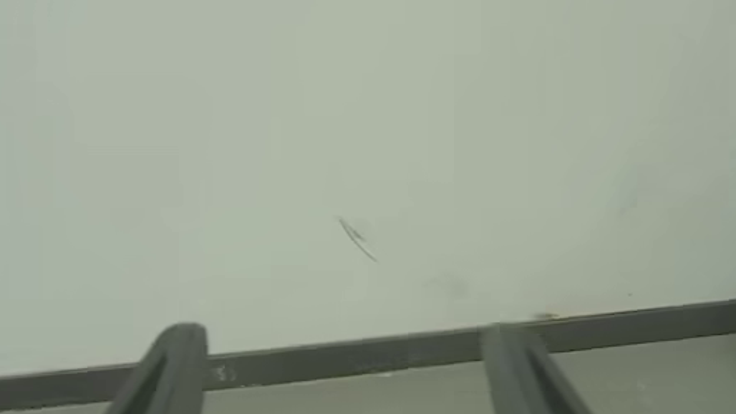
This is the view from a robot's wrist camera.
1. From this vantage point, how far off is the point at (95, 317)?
66 centimeters
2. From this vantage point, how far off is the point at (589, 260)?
67 centimeters
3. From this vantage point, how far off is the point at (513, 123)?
59 centimeters
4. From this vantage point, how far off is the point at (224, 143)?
57 centimeters
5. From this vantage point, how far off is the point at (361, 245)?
64 centimeters
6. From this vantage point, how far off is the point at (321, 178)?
60 centimeters
